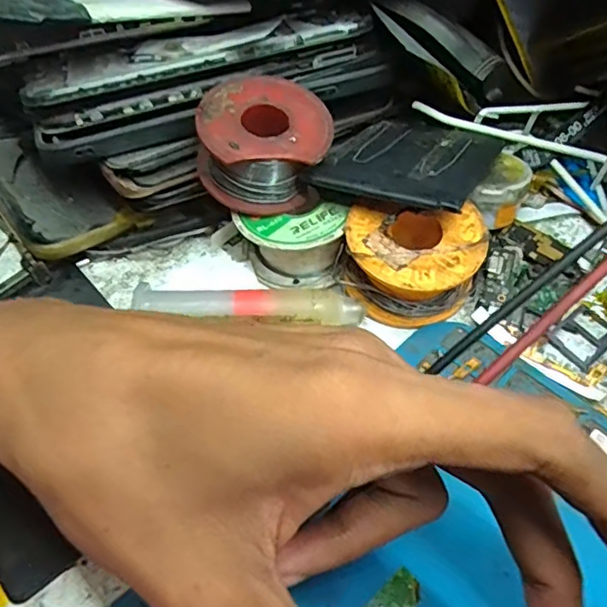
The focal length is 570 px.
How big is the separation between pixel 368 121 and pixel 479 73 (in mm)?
52

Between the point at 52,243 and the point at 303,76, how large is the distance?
129 millimetres

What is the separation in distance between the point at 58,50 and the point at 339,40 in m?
0.126

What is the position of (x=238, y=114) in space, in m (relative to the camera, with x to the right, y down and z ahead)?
(-0.025, -0.073, 0.221)

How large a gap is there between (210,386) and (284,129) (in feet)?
0.443

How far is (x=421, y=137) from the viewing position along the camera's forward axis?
0.831ft

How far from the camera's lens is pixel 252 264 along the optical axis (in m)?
0.251

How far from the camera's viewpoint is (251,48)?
9.39 inches

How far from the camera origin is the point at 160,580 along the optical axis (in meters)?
0.114

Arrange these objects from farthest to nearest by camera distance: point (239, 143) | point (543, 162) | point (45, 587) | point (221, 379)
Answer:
point (543, 162)
point (239, 143)
point (45, 587)
point (221, 379)

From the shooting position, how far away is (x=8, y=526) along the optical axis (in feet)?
0.606

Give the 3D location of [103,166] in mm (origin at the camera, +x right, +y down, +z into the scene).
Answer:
(-82, -56, 235)

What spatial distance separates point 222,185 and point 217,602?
0.519ft

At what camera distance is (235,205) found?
0.751 feet

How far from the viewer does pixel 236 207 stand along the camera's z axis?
229 mm

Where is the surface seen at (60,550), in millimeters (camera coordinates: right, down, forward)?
(-76, 77, 179)

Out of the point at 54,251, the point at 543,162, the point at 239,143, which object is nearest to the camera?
the point at 239,143

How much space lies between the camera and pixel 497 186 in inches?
9.28

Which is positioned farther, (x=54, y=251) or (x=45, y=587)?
(x=54, y=251)

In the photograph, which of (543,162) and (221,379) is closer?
(221,379)

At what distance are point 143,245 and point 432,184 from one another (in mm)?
130

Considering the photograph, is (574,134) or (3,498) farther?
(574,134)

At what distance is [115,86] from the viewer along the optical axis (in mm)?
232
